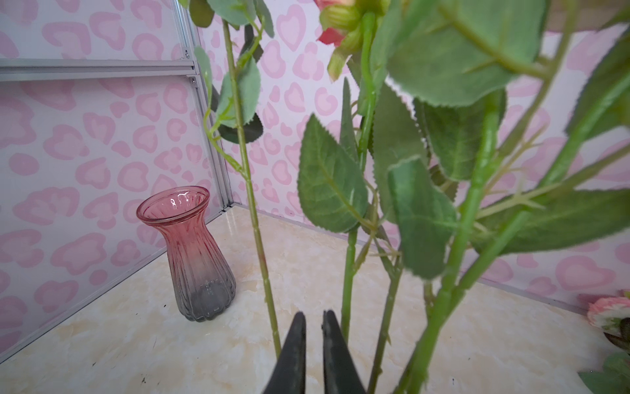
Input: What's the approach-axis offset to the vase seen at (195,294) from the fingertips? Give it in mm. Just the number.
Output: 208
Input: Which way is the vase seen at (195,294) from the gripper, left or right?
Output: left
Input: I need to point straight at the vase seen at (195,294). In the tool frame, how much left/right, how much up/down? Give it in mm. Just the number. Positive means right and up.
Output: [-197, -221]
